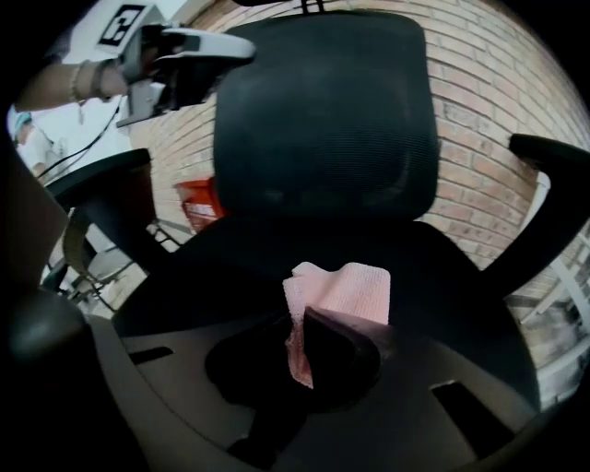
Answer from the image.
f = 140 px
Estimate how far from the lens the surface at (267,165) is. Measure in mm.
246
Is distance camera to the surface at (351,191) smaller than 460 mm? (yes/no)
Yes
Quick one: the surface at (414,160) or the surface at (194,122), which is farther out from the camera?
surface at (194,122)
Identify the one closer to the camera: the surface at (407,170) or the surface at (176,178).
surface at (407,170)
What is the direct line distance between the surface at (267,165) and the surface at (407,170) (mm)?
263
Can you measure the surface at (395,211) to the surface at (194,122) (mm)?
946
